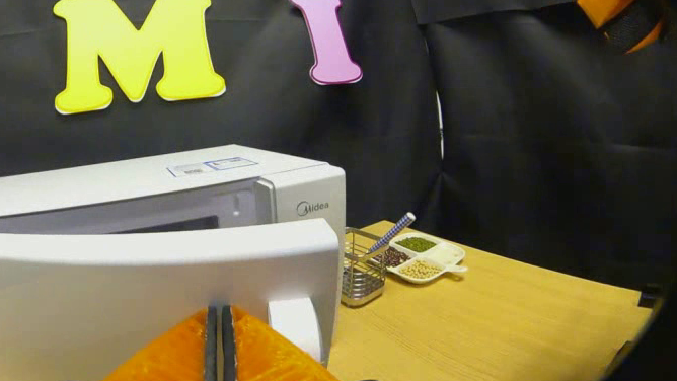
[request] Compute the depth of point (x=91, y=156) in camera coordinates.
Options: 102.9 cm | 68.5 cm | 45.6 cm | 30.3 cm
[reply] 45.6 cm
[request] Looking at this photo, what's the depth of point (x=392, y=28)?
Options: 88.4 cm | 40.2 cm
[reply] 88.4 cm
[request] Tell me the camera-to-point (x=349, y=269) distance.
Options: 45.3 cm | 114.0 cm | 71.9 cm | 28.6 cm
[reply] 45.3 cm
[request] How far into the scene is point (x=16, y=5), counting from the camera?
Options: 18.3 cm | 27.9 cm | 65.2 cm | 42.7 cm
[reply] 27.9 cm
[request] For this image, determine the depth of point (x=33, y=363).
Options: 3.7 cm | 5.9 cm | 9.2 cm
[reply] 9.2 cm
